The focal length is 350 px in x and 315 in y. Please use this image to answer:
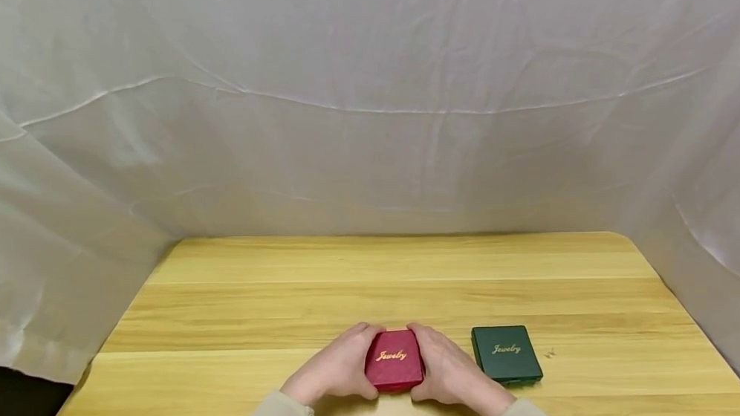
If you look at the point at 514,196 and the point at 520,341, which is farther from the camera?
the point at 514,196

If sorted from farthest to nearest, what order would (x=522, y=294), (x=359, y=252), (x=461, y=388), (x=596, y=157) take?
(x=359, y=252)
(x=522, y=294)
(x=596, y=157)
(x=461, y=388)

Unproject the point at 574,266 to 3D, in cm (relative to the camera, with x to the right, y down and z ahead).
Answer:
(42.4, 13.5, 71.7)

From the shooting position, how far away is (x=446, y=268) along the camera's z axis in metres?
0.730

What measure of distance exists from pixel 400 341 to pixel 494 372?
0.480ft

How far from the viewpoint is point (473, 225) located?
77.4 centimetres

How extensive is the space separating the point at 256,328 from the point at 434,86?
0.530m

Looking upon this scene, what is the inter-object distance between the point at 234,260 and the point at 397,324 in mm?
374

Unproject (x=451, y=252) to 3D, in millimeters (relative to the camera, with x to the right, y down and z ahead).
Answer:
(176, 106, 763)

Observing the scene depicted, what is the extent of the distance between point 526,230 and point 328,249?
1.471ft

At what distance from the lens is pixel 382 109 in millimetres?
510

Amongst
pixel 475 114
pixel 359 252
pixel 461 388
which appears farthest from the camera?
pixel 359 252

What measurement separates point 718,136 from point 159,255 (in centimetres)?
101.7

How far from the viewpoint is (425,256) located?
2.480 ft

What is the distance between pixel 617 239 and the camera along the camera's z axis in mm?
753

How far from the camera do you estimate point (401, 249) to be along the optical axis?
30.63 inches

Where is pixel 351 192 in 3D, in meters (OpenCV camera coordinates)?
(-0.034, -0.032, 0.678)

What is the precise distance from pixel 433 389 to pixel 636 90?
55.5 centimetres

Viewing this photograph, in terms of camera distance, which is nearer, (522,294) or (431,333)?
(431,333)

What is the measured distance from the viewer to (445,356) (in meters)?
0.501

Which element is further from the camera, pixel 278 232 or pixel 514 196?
pixel 278 232

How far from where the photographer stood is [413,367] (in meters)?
0.544

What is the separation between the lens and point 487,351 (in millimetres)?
553
